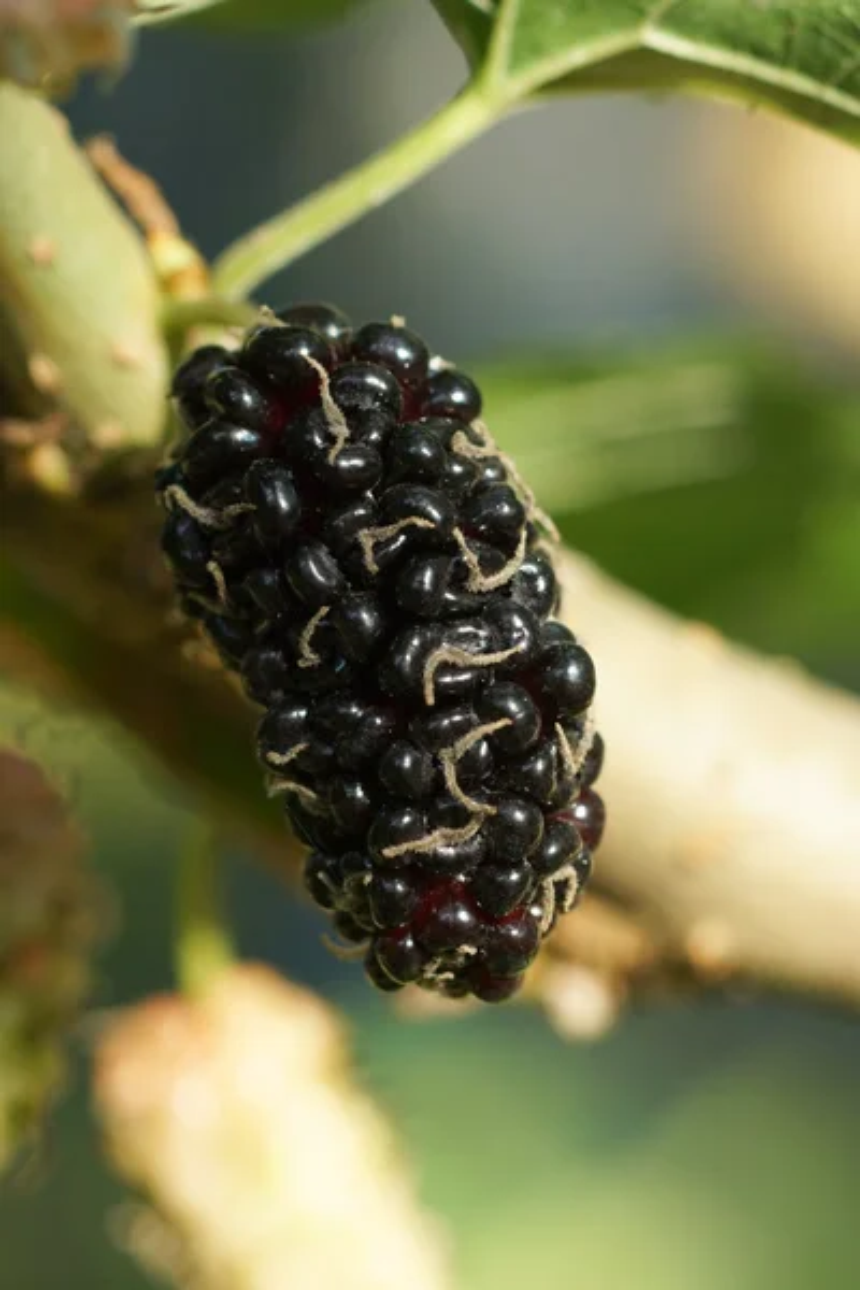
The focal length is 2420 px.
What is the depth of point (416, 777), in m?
0.09
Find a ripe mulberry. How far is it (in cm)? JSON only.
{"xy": [390, 641], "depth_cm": 9.0}
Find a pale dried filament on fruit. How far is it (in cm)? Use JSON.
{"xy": [510, 469], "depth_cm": 9.4}
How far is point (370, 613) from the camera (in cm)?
8.9
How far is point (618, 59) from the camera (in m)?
0.11
